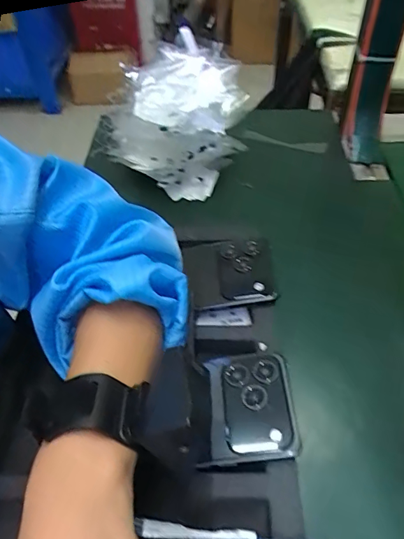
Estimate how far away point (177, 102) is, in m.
0.44
